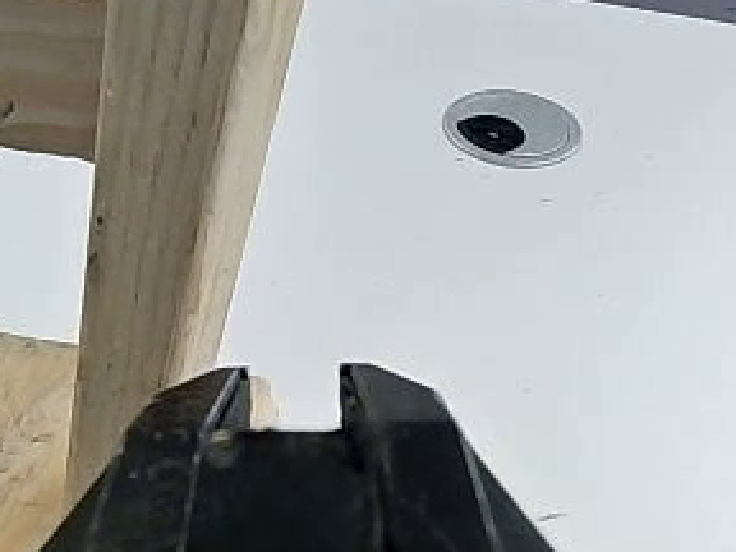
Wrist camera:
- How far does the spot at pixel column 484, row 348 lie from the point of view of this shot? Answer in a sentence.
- The range from the camera to the spot at pixel column 484, row 348 is 0.258 metres.
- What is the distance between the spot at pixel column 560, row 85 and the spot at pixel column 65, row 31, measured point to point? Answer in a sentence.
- The direct distance between the spot at pixel column 560, row 85 and the spot at pixel column 65, row 31 works out to 0.295 metres.
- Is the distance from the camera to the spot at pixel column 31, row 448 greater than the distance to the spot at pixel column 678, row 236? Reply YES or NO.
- NO
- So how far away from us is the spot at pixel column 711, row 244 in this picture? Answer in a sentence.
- The range from the camera to the spot at pixel column 711, row 244 is 0.301 metres.
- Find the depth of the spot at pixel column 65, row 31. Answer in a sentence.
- The camera sees the spot at pixel column 65, row 31 at a depth of 0.118 metres.
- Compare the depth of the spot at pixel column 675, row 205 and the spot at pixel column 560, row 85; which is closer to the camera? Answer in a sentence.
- Checking the spot at pixel column 675, row 205 against the spot at pixel column 560, row 85, the one with less depth is the spot at pixel column 675, row 205.
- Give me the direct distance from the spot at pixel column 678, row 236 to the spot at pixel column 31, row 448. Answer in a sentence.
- Taking depth into account, the spot at pixel column 678, row 236 and the spot at pixel column 31, row 448 are 0.239 metres apart.
